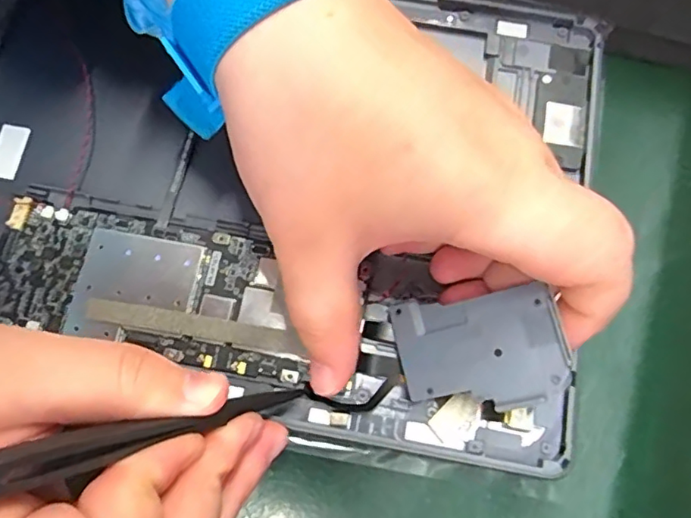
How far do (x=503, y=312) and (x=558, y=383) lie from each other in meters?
0.03

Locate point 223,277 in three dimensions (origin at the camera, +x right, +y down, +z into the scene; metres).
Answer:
(-0.041, 0.006, 0.188)

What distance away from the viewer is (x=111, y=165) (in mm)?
198

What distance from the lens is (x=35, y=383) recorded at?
0.13m

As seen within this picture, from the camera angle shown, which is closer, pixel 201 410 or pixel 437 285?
pixel 201 410

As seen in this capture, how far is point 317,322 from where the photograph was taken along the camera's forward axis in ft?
0.51

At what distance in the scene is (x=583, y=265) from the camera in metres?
0.13

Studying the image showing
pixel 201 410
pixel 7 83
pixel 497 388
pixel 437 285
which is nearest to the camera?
pixel 201 410

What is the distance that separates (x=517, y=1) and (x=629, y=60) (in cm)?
5.4

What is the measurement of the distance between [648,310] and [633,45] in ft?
0.34

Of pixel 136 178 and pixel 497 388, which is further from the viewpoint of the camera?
pixel 136 178

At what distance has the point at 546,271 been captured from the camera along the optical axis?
0.14m

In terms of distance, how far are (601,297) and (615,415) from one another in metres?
0.07

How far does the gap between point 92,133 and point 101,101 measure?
1.3 centimetres

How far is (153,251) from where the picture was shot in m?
0.19

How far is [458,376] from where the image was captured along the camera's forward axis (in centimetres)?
16.7

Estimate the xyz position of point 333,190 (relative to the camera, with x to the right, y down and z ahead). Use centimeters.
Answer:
(-0.3, -1.6, 13.0)

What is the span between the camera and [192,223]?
19.2 centimetres

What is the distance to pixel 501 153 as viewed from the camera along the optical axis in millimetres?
130

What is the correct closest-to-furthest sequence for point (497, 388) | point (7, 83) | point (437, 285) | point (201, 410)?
point (201, 410), point (497, 388), point (437, 285), point (7, 83)

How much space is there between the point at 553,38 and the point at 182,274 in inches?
6.41

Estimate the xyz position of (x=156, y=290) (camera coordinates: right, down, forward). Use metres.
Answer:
(-0.063, 0.010, 0.184)

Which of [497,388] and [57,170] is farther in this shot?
[57,170]
